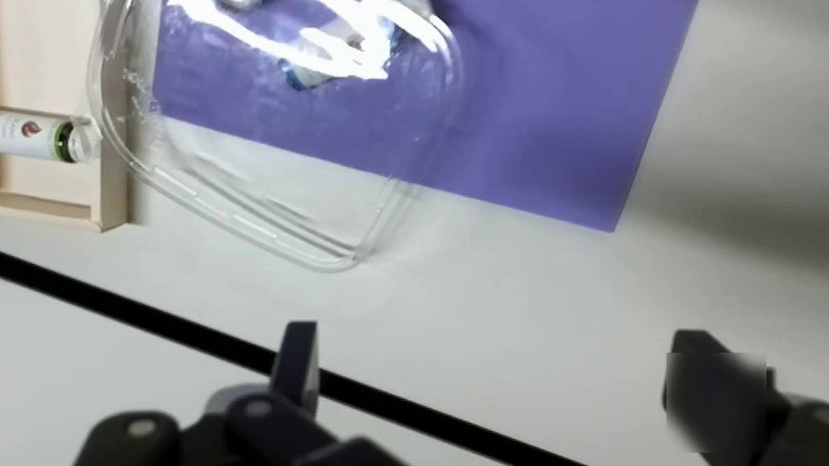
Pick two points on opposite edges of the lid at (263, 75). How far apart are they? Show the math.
Actual span: about 18.7 cm
Edges: (103, 7), (435, 149)
Apparent span = sqrt((435 - 103)^2 + (149 - 7)^2) = 361 px
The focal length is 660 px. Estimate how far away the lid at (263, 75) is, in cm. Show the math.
Distance = focal length * actual span / apparent span = 660 * 18.7 / 361 = 34.2 cm
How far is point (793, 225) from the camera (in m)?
0.32
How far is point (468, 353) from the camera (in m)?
0.37
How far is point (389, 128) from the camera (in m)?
0.34
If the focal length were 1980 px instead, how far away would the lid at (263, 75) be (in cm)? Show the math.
Distance = focal length * actual span / apparent span = 1980 * 18.7 / 361 = 102.6 cm
